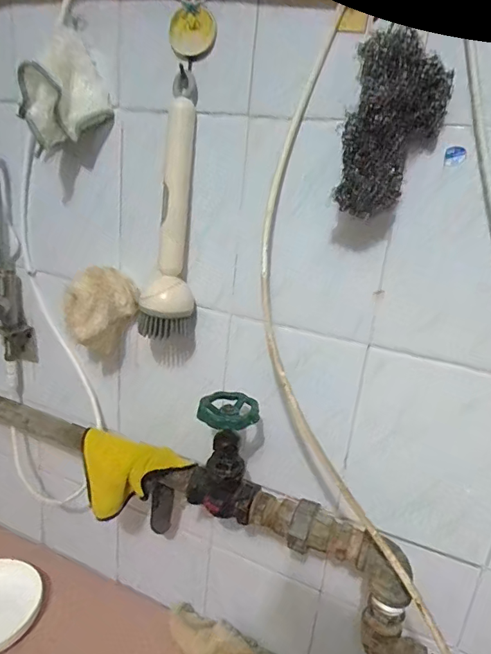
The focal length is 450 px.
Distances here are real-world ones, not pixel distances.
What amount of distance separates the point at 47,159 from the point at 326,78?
1.108 ft

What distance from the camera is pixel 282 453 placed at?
516mm

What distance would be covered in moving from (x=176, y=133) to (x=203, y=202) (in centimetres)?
7.2

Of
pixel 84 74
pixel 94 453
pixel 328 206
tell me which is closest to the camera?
pixel 328 206

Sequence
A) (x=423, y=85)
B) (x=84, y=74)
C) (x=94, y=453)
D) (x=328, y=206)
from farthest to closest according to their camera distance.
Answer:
(x=94, y=453) → (x=84, y=74) → (x=328, y=206) → (x=423, y=85)

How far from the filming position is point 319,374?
0.48m

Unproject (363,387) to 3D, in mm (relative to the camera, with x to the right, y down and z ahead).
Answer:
(121, 62, 466)

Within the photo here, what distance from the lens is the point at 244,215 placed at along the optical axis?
0.48m

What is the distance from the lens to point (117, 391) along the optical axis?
2.033ft

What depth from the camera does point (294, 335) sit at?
475 millimetres

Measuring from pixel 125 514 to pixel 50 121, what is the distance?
1.770 feet

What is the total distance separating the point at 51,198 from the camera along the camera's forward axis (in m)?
0.57

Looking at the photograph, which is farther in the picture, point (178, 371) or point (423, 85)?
point (178, 371)

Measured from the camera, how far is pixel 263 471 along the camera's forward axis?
1.753 ft

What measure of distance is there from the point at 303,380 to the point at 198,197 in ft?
0.74

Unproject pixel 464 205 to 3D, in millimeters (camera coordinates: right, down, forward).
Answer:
(184, -103, 383)

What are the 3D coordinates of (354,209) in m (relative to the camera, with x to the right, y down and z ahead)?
(0.091, -0.098, 0.379)

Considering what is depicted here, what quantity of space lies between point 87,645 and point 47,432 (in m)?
0.30

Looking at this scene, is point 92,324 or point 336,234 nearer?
point 336,234

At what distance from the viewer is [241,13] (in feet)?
1.34

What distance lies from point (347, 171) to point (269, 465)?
1.099 feet

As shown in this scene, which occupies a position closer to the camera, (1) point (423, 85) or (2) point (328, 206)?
(1) point (423, 85)

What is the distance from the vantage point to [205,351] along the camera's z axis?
20.95 inches
